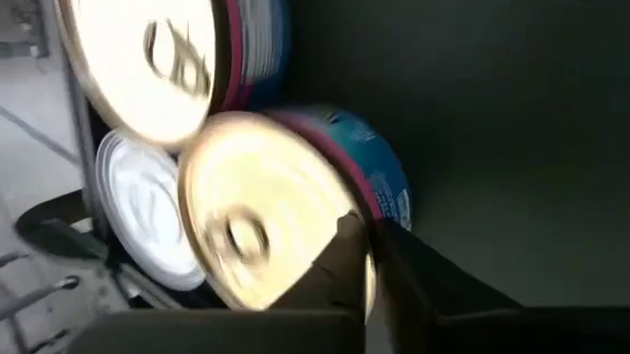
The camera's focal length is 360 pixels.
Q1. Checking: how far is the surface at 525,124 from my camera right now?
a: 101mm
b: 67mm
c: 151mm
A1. a

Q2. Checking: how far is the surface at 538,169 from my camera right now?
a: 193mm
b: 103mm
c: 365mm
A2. b

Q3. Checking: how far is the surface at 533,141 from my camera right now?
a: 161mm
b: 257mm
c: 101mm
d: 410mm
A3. c

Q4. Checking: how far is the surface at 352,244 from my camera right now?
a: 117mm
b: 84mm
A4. b

